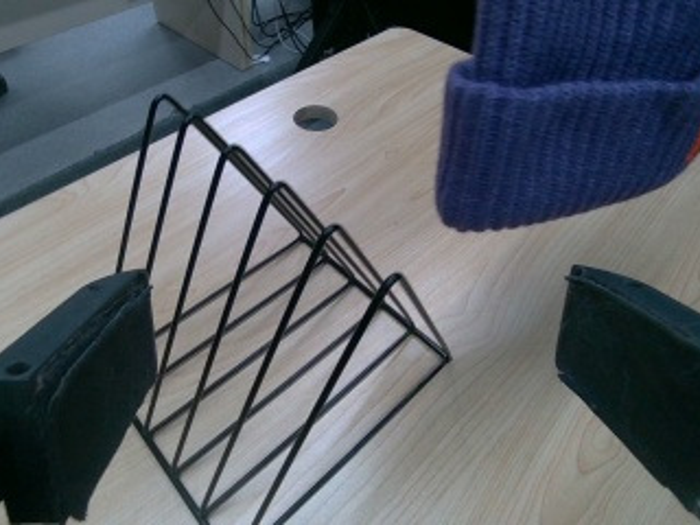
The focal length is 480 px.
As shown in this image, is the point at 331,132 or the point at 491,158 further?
the point at 331,132

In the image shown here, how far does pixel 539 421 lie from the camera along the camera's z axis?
323 millimetres

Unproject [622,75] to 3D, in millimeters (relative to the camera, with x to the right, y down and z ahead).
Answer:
(97, -67, 179)

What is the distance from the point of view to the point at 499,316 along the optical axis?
14.68 inches

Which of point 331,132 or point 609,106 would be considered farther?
point 331,132

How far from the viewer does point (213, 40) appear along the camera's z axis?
1687 millimetres

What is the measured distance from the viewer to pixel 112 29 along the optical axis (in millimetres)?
1805

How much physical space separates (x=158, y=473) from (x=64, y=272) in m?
0.189

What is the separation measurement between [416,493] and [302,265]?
18.7 centimetres

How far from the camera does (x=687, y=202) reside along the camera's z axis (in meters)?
0.472

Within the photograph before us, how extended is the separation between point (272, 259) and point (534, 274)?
8.47 inches

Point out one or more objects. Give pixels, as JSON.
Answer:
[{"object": "rack", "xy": [281, 351]}]

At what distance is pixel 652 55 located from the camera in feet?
0.583

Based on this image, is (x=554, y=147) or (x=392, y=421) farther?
(x=392, y=421)

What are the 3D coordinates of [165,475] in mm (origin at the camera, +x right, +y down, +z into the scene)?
(-113, 130, 279)

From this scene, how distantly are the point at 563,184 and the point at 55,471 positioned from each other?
7.52 inches

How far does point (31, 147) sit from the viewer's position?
4.337ft

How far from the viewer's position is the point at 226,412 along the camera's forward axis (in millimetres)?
307
